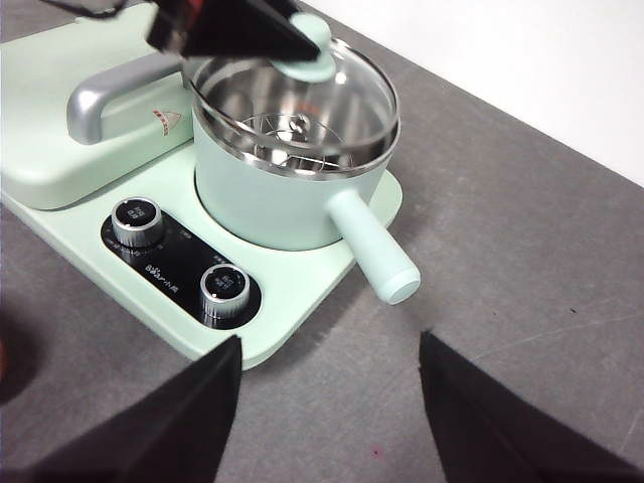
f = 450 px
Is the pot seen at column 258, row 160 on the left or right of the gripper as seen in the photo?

left

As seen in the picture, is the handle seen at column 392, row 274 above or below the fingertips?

above

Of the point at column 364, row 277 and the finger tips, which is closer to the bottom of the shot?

the finger tips

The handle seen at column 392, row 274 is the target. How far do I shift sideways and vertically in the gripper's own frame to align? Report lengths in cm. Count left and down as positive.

(-4, 5)

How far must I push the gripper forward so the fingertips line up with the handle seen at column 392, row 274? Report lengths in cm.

15

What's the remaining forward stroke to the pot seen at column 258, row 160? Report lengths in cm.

19

